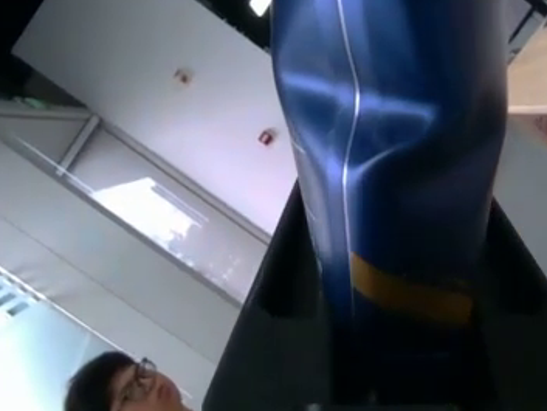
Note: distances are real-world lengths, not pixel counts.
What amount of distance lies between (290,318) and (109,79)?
12.782 feet

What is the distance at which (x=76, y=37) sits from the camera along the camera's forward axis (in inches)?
145.90

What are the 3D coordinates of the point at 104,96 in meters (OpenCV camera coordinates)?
(-1.160, -0.759, 3.719)

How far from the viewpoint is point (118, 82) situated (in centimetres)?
369.0

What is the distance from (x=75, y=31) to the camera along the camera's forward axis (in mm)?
3703

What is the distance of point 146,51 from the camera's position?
3.641 m

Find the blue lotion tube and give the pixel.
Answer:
(389,90)

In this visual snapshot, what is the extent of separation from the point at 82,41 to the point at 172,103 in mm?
760

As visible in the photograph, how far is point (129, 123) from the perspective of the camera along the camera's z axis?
12.124 feet

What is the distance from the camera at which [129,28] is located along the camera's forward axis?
143.73 inches

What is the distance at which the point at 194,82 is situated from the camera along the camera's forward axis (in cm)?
360.1

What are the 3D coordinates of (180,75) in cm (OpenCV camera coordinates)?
(-63.1, -90.2, 361.5)

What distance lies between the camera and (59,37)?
3722mm
